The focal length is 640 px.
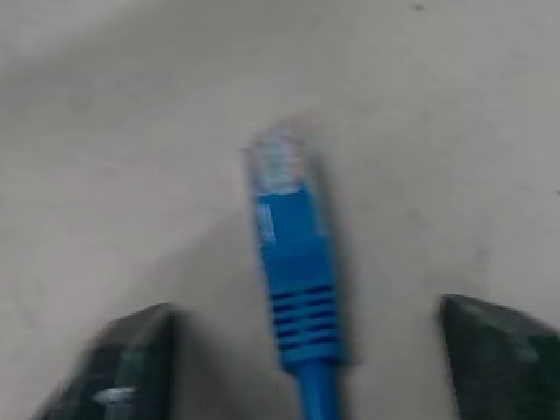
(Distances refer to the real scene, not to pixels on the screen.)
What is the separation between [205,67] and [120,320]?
0.185ft

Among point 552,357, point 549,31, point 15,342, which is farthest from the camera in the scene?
point 549,31

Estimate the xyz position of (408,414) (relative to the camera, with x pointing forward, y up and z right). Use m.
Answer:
(0.095, -0.031, 0.019)

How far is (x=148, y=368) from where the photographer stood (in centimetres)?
8.3

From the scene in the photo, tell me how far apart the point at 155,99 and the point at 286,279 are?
49 millimetres

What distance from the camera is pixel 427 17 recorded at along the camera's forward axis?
13.7 centimetres

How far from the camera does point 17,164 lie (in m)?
0.121

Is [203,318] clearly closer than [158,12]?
Yes

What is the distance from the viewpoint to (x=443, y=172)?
4.65 inches

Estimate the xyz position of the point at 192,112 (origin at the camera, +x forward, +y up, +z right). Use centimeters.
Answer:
(12.6, 1.9, -1.7)

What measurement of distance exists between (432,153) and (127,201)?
5.7cm

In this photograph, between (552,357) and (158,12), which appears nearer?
(552,357)

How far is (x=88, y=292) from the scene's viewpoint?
10.7 cm

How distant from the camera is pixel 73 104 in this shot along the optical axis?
128mm

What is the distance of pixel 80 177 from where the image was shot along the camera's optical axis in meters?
0.119

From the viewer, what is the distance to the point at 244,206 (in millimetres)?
115

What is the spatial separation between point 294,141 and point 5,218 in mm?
55
